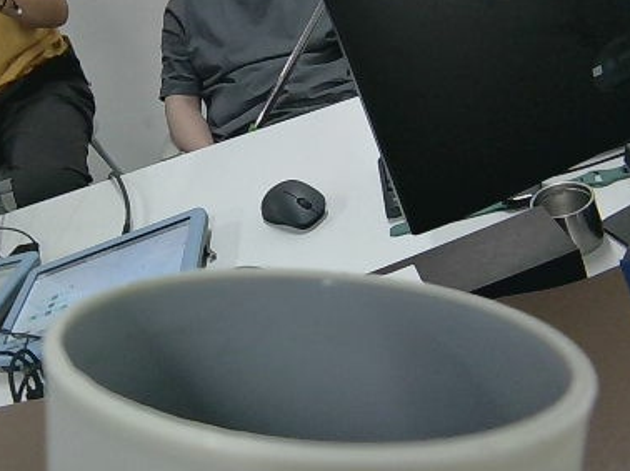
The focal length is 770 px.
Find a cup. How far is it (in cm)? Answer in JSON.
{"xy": [322, 425], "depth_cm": 15.7}
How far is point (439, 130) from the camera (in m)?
0.59
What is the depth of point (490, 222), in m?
0.84
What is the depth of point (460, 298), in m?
0.14
